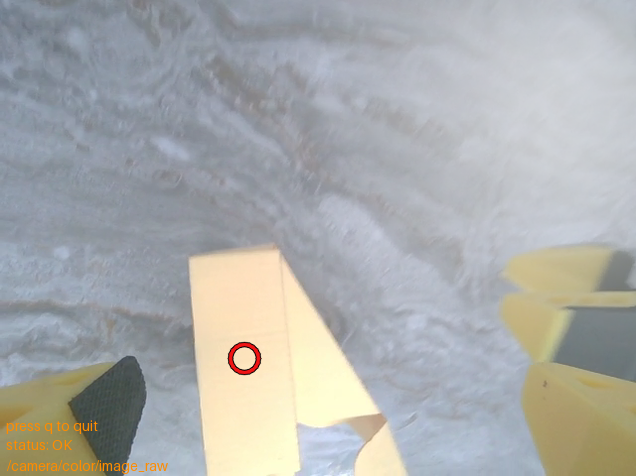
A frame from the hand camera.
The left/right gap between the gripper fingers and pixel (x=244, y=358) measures 37 millimeters left.
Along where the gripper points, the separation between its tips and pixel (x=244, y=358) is 63 millimeters.
